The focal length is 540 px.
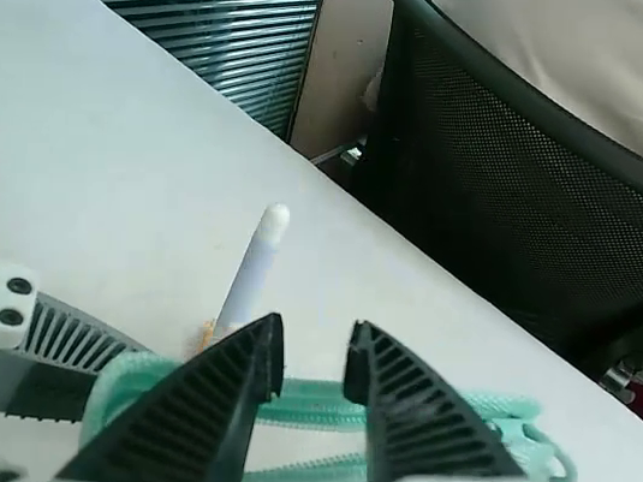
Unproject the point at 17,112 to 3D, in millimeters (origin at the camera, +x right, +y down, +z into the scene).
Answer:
(-211, -89, 374)

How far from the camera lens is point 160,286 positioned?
13.02 inches

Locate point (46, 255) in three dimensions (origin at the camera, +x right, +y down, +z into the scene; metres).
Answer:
(-0.162, 0.008, 0.316)

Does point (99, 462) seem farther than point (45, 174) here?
No

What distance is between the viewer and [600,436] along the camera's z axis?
0.380 meters

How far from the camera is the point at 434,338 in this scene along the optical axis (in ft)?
1.259

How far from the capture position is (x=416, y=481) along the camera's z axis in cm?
7.8

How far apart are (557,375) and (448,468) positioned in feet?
1.182

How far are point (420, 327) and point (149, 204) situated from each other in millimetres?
206

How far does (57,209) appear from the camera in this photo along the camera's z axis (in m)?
0.335

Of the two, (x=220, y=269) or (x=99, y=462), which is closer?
(x=99, y=462)

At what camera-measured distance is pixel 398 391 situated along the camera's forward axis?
0.101 metres

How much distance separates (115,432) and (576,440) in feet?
1.218

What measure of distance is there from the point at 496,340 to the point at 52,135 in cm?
34.7

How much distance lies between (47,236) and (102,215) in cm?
3.5

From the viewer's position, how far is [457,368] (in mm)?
374

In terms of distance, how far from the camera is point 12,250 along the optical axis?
31.1cm

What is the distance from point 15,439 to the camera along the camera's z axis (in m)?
0.259

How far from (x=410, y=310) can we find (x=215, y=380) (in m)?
0.306

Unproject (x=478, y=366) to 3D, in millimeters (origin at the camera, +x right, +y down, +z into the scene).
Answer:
(110, 88, 381)

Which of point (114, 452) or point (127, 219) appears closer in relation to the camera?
point (114, 452)
